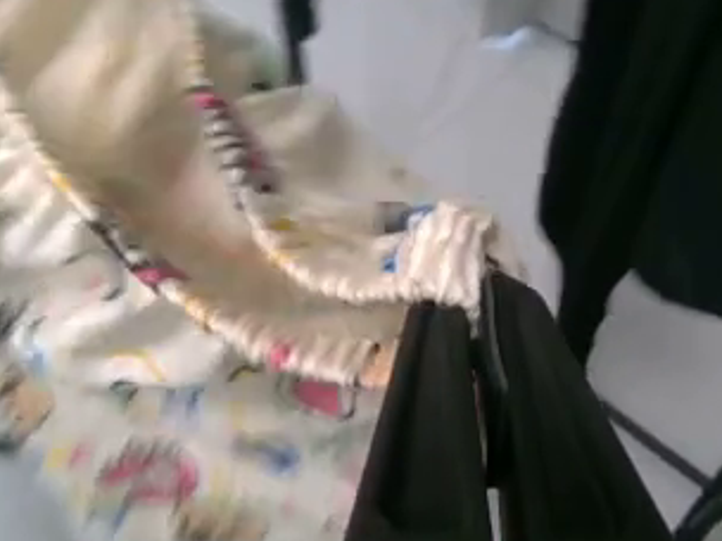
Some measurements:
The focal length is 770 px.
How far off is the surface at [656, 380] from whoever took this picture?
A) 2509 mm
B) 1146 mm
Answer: B)
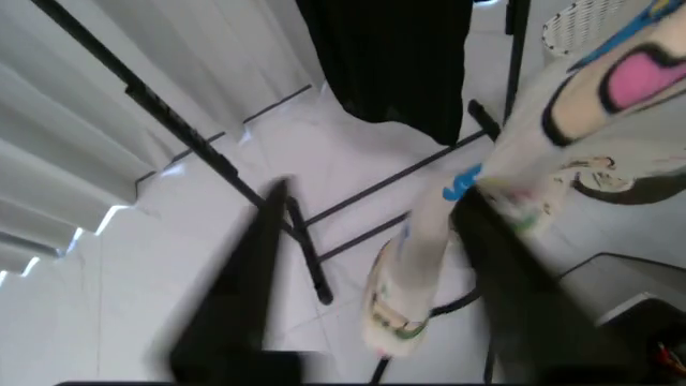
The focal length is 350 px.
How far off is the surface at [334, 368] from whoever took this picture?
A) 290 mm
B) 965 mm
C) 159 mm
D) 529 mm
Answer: B)
